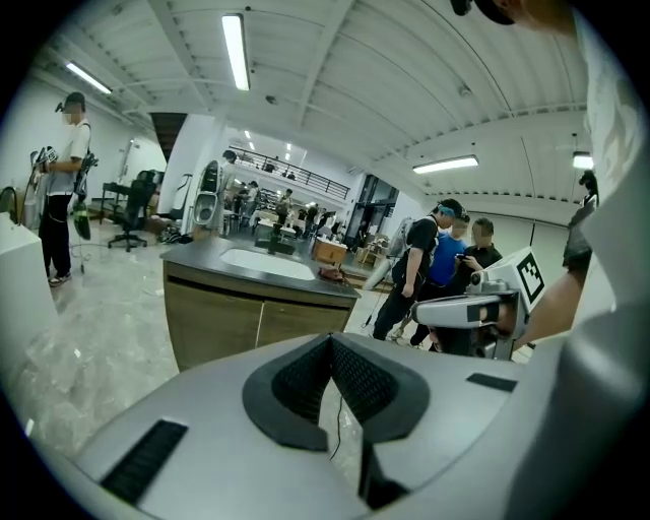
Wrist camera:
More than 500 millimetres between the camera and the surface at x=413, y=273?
Yes.
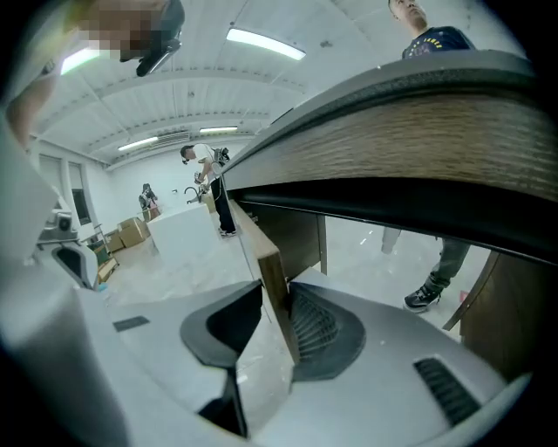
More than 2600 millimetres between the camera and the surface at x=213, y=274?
No.
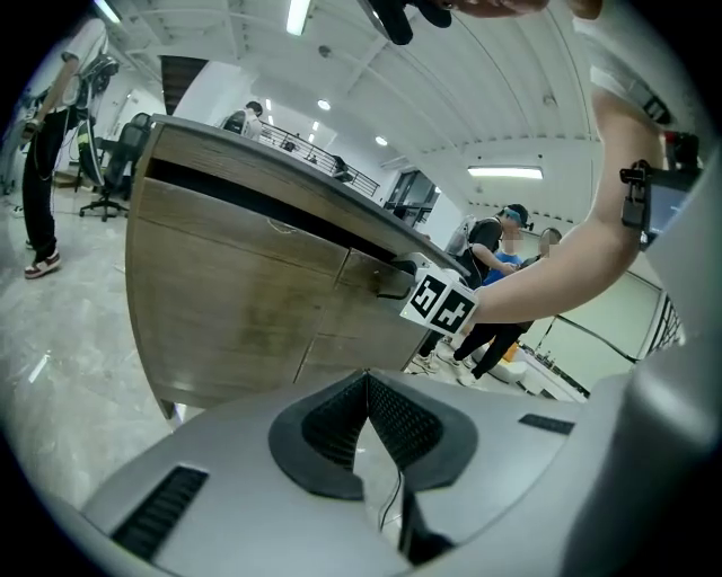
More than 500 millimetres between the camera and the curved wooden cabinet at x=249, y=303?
No.
